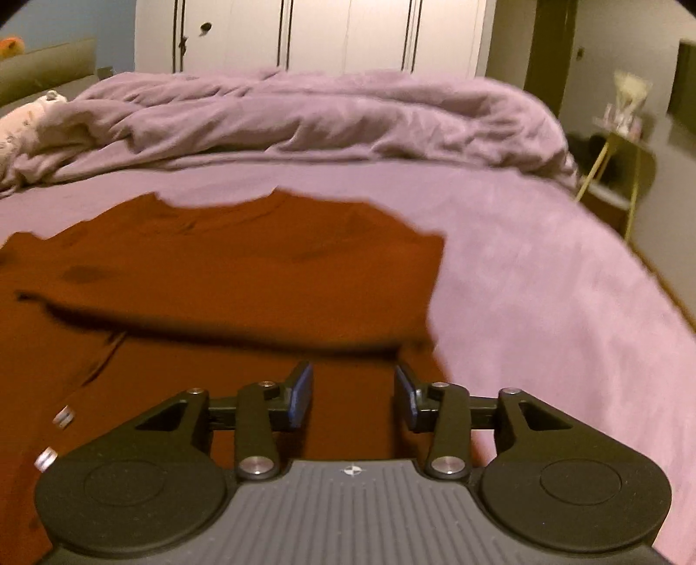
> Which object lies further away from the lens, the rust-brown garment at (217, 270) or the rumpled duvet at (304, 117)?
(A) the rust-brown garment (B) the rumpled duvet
B
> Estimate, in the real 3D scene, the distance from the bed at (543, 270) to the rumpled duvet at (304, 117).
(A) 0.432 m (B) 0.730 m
A
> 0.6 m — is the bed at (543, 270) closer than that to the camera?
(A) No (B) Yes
B
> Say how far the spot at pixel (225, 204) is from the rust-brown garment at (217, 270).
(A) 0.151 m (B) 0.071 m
A
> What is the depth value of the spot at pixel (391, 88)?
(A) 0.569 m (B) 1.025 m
A
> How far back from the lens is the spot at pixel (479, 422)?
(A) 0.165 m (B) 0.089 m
B
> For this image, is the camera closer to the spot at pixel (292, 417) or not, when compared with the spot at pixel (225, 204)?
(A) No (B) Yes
B
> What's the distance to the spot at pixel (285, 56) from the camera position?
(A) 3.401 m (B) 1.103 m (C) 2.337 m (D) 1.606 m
D
